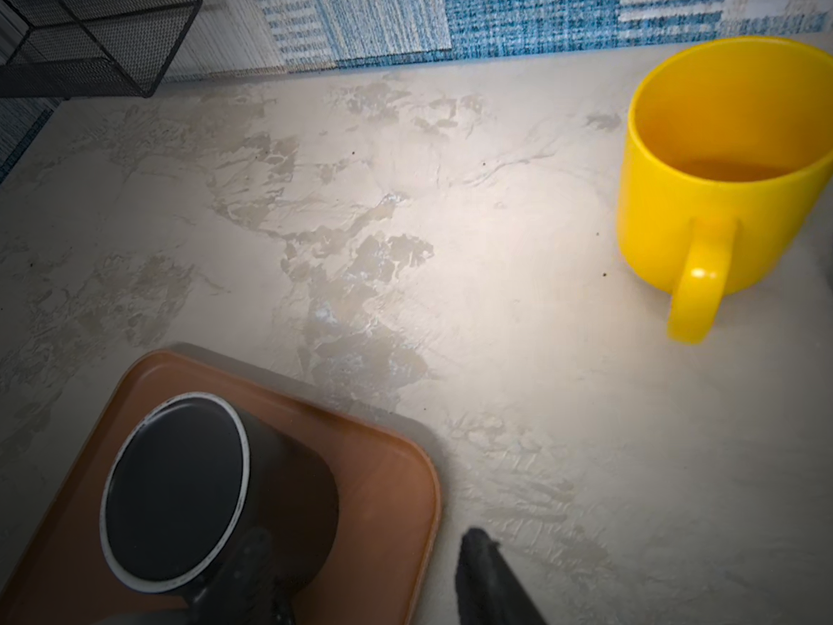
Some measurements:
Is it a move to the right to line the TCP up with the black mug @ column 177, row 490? no
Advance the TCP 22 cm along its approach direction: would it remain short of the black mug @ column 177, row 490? no
